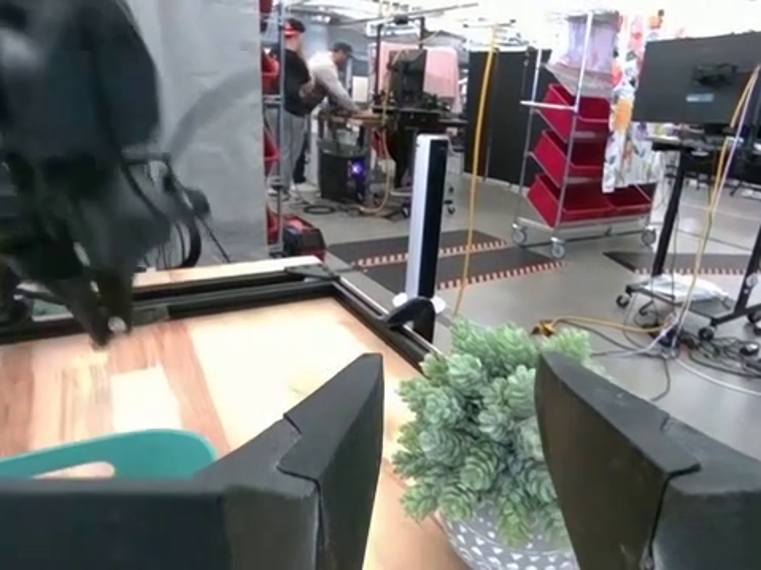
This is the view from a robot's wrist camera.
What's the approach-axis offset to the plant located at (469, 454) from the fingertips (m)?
0.119 m
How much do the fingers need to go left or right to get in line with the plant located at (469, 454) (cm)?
2.0 cm to the right
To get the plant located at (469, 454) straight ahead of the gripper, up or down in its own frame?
down
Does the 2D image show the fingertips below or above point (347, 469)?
above
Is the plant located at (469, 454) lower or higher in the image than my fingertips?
lower
